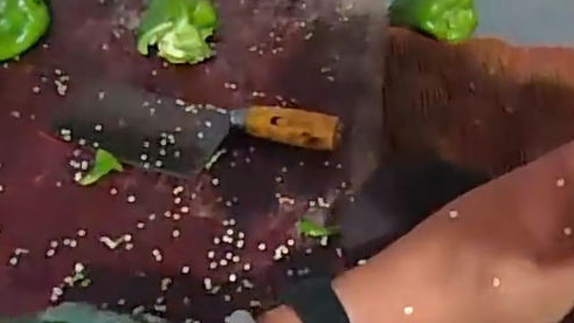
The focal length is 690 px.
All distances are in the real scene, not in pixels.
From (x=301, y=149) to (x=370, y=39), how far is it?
0.648 feet

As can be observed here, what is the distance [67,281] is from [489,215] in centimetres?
32.5

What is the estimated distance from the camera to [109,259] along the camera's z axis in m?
0.547

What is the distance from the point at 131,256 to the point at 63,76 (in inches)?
9.21

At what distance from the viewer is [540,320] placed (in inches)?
13.99

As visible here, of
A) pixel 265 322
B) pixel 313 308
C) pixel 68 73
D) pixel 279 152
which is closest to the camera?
pixel 265 322

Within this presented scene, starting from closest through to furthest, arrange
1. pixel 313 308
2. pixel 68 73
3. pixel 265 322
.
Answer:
pixel 265 322 < pixel 313 308 < pixel 68 73

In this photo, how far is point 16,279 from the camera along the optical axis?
1.771ft

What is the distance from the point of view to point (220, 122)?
0.617 m

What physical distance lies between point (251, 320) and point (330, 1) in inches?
21.63

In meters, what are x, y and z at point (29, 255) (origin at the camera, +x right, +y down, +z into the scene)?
(-0.190, 0.068, 0.553)

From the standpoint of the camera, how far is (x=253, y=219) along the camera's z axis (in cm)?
56.8

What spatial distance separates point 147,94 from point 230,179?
5.24 inches

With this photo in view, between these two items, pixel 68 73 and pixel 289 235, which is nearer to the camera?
pixel 289 235

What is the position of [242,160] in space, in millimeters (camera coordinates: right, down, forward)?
(-37, -2, 601)

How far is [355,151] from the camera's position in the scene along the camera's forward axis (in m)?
0.610

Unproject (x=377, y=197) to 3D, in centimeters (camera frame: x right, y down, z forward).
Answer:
(7.5, 2.9, 57.3)

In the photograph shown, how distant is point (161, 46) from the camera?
0.673 m

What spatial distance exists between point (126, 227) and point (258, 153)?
120 mm

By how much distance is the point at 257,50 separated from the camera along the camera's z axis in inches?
28.28

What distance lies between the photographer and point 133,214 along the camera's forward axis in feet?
1.876

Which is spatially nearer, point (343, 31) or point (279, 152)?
point (279, 152)

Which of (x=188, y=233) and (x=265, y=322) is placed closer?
(x=265, y=322)
